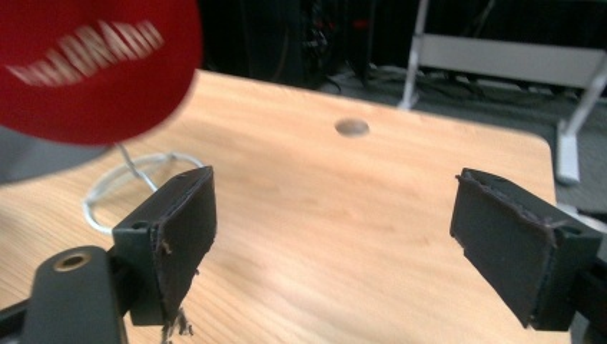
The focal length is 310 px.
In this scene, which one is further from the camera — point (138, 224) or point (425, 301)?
point (425, 301)

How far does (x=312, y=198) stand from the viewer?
0.346 metres

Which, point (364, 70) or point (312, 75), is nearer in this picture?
point (364, 70)

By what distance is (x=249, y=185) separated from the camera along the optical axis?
369 millimetres

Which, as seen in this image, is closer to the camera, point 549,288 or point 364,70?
point 549,288

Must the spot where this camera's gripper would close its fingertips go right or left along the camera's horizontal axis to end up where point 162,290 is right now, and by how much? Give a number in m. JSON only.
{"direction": "left", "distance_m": 0.039}

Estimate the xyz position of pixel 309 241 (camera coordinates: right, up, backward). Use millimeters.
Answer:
(7, -67, -299)

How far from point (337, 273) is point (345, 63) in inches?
84.82

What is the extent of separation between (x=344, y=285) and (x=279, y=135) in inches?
9.96

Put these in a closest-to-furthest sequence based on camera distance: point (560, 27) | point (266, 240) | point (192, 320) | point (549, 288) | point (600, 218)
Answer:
point (549, 288) → point (192, 320) → point (266, 240) → point (600, 218) → point (560, 27)

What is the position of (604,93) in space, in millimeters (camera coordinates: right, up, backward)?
(1645, 424, -1689)

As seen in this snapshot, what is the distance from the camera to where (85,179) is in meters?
0.393

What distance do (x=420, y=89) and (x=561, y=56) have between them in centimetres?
72.4

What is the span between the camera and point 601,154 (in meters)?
1.342

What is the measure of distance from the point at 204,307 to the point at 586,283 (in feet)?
0.822

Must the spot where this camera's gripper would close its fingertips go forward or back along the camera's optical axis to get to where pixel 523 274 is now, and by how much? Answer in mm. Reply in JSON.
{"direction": "back", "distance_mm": 43}

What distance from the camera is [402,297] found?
0.251 m

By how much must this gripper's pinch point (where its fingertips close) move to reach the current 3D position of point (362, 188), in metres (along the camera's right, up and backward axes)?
(0.059, -0.013, -0.243)

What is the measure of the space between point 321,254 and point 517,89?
6.853 feet

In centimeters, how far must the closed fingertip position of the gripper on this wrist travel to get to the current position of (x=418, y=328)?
18.0

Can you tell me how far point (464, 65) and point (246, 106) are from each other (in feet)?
4.566

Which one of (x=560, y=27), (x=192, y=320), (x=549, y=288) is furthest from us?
(x=560, y=27)

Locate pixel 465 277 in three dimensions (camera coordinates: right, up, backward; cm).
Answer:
(13.8, -9.0, -26.2)

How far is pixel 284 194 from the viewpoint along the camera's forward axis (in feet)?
1.161

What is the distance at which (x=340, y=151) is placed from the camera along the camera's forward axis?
0.414 meters

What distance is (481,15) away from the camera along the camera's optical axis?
5.237 feet

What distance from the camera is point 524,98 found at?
1.763 metres
